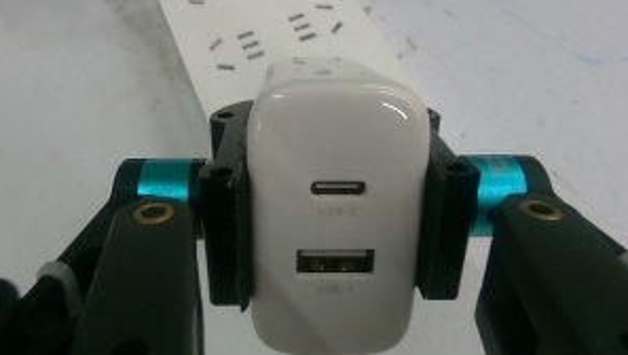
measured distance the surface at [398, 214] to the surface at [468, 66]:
0.17 m
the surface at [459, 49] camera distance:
0.24 m
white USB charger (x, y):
[339, 218]
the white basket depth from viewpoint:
Not in frame
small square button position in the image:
Not in the image
